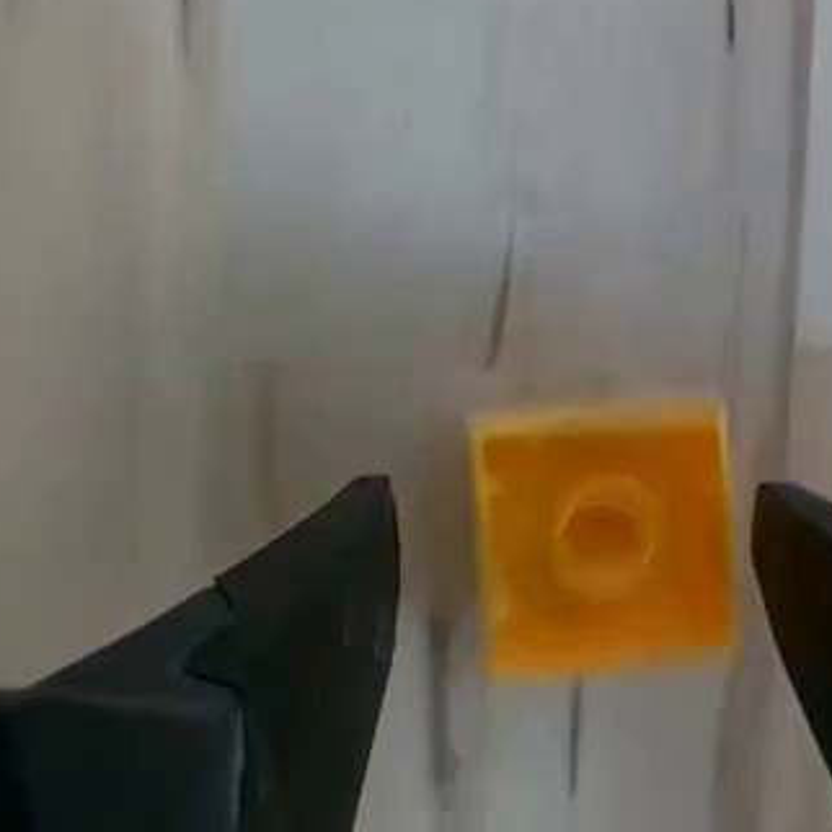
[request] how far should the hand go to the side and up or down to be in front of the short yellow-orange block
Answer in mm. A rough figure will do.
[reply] right 1 mm, up 4 mm
